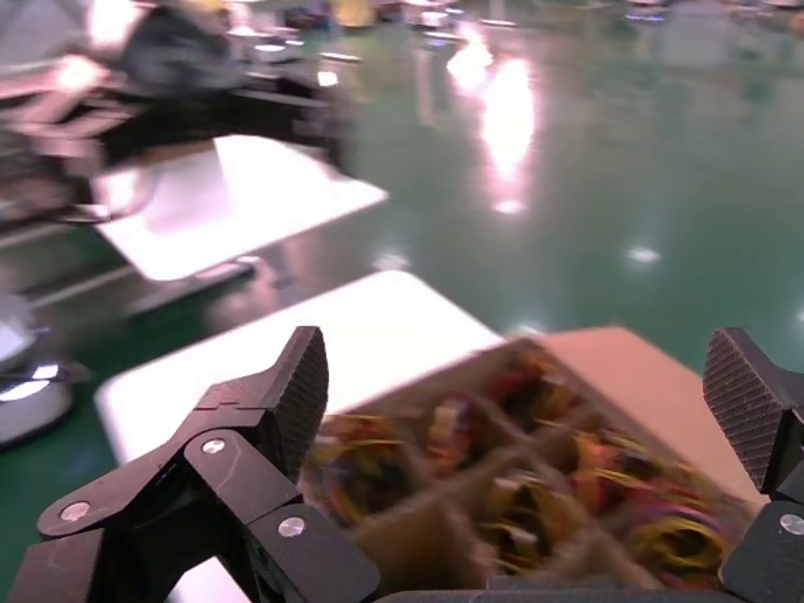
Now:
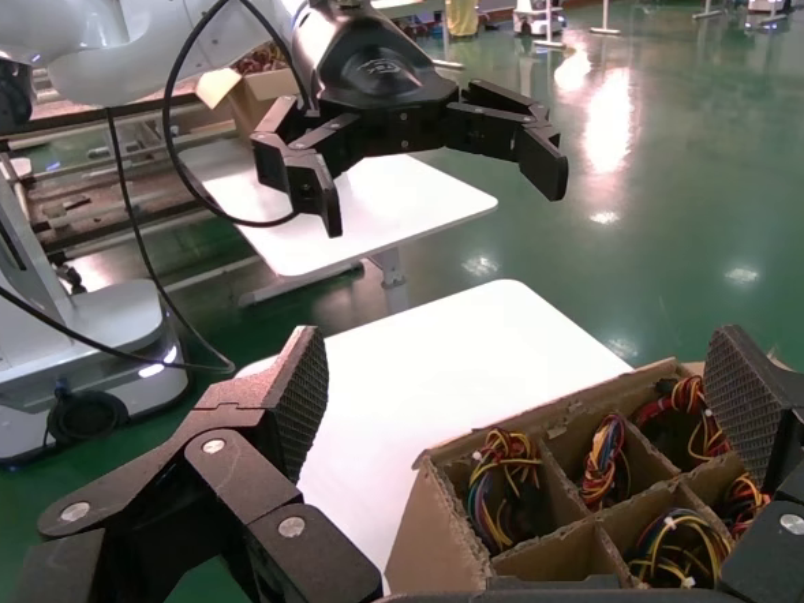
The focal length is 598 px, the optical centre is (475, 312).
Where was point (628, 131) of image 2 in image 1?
[524, 121]
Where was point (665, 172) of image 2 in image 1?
[560, 160]
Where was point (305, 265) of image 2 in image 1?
[181, 270]
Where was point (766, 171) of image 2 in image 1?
[653, 155]
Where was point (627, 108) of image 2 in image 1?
[522, 99]
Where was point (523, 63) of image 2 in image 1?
[417, 55]
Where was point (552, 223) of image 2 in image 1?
[456, 214]
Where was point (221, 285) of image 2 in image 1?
[101, 296]
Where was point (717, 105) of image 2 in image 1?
[607, 94]
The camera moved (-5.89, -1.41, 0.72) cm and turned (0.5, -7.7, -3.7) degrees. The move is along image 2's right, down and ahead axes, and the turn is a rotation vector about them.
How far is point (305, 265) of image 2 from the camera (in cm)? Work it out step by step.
Same point in image 1: (181, 270)
Lens distortion: small
Corrected for the turn = (181, 270) rotated by (-0.5, 7.7, 3.7) degrees = (278, 262)
Disparity in x = 278 - 305 = -27 px
Pixels from centre = 278 - 475 = -197 px
Depth = (focal length * move right - pixels from centre * move ahead) / disparity = (598 * (-5.89) - (-197) * 0.72) / (-27) = (-3522.22 - (-141.84)) / (-27) = -3380.38 / (-27) = 125.2 cm
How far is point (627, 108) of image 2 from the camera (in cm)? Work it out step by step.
Same point in image 1: (522, 99)
Lens distortion: small
Corrected for the turn = (522, 99) rotated by (-0.5, 7.7, 3.7) degrees = (618, 107)
Disparity in x = 618 - 627 = -9 px, too small to triangulate
Depth ~ 378.0 cm
